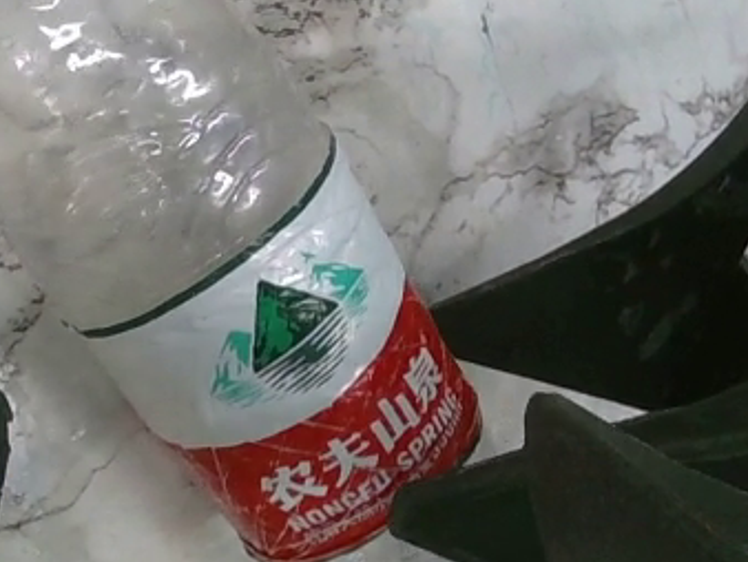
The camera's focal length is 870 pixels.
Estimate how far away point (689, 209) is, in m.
0.230
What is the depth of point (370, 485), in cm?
19.4
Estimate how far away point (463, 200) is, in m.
0.295
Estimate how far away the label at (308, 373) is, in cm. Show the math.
Actual span ≈ 6.3 cm
Endpoints: (192, 464), (414, 292)
Span in pixels = √((414 - 192)² + (464 - 292)²) = 281 px
Depth = focal length · actual span / span in pixels = 870 · 6.3 / 281 = 19.5 cm
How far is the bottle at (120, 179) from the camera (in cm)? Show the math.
Actual span ≈ 6.2 cm
Endpoints: (20, 253), (277, 64)
Span in pixels = √((277 - 20)² + (253 - 64)²) = 319 px
Depth = focal length · actual span / span in pixels = 870 · 6.2 / 319 = 16.9 cm
